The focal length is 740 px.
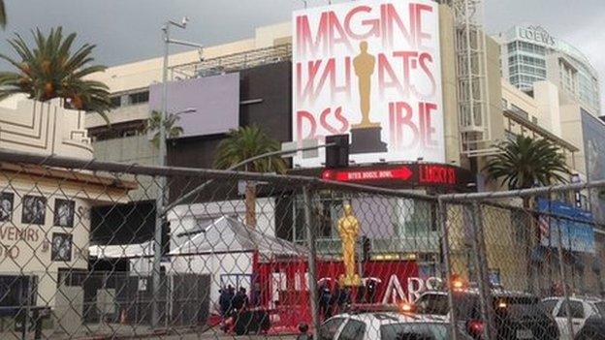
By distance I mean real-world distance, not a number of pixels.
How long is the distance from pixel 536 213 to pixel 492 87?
51038 mm

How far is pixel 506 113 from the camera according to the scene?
205ft

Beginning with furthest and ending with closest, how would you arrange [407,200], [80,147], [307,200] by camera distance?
[80,147] > [407,200] > [307,200]

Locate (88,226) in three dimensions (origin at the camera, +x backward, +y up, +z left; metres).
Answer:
(-4.67, -0.35, 1.34)

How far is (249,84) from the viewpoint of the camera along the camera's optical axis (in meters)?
53.0

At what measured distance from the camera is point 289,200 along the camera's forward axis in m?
5.16

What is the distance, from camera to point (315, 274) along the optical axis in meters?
4.38

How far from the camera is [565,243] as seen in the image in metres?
6.25

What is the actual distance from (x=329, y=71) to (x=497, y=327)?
1786 inches

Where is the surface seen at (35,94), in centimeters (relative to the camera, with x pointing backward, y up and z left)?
(-4078, 415, 1466)

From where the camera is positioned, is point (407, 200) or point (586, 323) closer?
point (407, 200)

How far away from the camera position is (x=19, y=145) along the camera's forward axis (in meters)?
29.4

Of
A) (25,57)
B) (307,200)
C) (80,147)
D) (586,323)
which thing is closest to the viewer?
(307,200)

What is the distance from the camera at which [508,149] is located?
55281mm

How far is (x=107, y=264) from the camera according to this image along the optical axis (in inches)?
199

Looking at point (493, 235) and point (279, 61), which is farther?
point (279, 61)

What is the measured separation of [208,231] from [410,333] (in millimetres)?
2061

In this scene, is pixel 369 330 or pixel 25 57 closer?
pixel 369 330

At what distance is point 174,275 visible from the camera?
4609mm

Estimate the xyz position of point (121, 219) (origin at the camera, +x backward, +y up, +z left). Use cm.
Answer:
(-450, -30, 109)

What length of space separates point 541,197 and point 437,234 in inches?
36.7

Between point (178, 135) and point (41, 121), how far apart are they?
936 inches

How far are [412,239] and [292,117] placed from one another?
45929 millimetres
